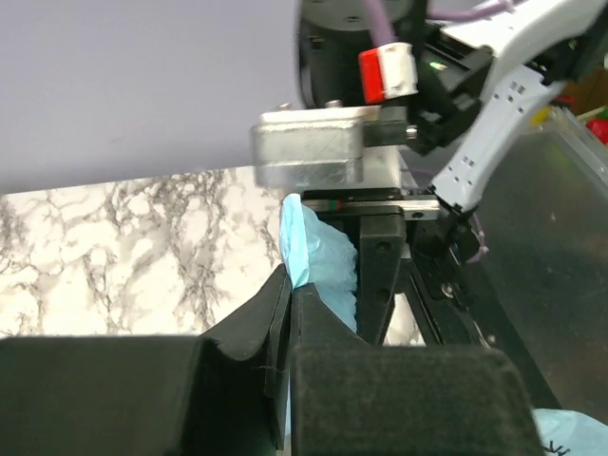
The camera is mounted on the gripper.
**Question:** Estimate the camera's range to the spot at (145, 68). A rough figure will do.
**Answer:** 60 centimetres

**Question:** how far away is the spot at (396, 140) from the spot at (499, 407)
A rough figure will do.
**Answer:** 12 centimetres

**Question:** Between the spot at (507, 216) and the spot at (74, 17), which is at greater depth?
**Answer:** The spot at (507, 216)

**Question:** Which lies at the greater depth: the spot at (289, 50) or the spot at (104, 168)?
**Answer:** The spot at (104, 168)

